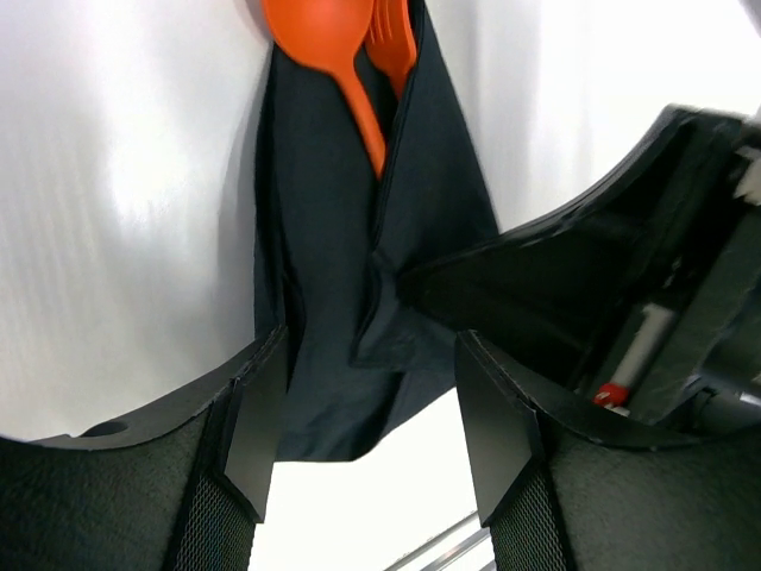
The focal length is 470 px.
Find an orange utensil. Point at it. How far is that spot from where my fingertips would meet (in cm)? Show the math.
Where the fingertips would meet: pixel (371, 345), depth ≈ 14.9 cm
Orange utensil: pixel (392, 50), depth ≈ 17.5 cm
Forward = object depth − fingertip depth = 17.5 − 14.9 = 2.6 cm
Right of the fingertips ≈ 0.8 cm
Down from the fingertips ≈ -10.8 cm
Straight-line distance = √(forward² + right² + down²) = √(2.6² + 0.8² + (-10.8)²) = 11.1 cm
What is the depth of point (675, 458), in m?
0.044
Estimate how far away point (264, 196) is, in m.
0.165
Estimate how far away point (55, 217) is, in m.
0.133
